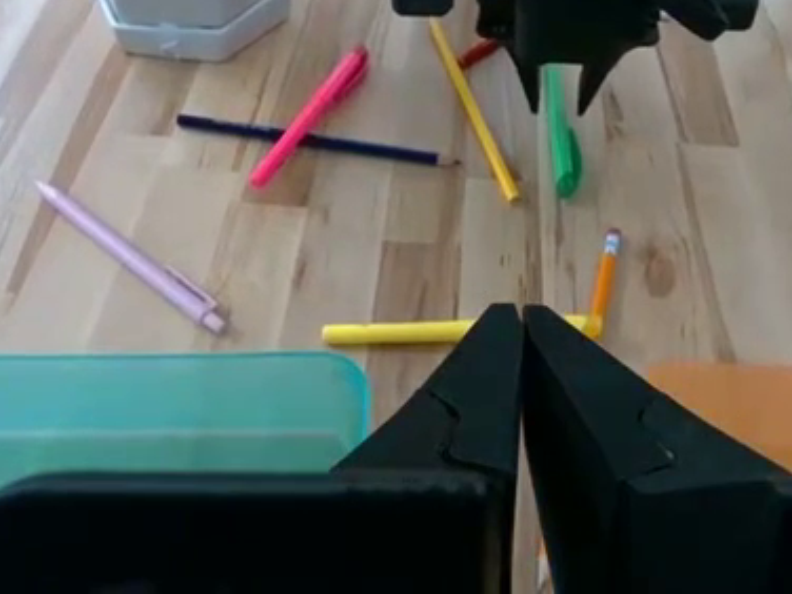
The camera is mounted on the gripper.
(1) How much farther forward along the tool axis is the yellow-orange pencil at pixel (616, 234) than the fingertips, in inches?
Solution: approx. 10.4 in
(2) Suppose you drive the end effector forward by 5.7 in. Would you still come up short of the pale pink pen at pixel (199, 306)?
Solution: yes
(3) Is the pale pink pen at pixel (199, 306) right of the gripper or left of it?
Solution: left
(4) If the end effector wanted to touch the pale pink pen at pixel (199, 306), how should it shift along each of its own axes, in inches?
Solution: left by 5.7 in, then down by 4.0 in, then forward by 8.2 in
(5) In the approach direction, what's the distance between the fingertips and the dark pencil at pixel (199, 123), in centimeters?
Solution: approx. 31.1 cm
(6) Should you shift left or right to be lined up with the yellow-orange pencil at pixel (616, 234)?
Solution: right
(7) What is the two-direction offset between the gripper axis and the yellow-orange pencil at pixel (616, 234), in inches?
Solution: right by 2.9 in, then down by 3.3 in
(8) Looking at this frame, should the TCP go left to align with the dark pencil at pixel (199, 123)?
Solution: yes
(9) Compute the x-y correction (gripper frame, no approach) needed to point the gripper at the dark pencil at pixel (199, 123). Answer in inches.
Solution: left by 6.9 in, then down by 1.2 in
